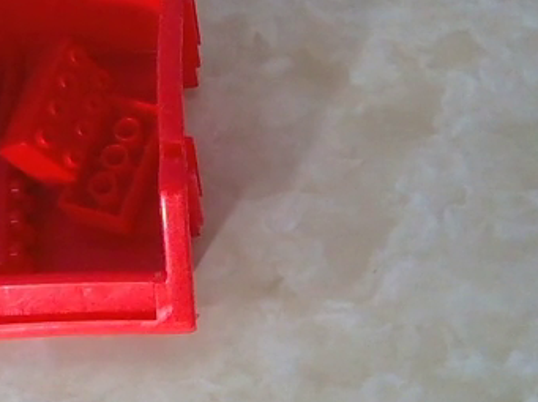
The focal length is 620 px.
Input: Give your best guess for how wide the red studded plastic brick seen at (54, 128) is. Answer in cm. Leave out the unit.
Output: 3.8
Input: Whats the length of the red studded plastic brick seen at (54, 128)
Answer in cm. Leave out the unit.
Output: 6.4
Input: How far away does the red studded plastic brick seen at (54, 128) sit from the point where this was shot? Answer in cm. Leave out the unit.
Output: 27.6
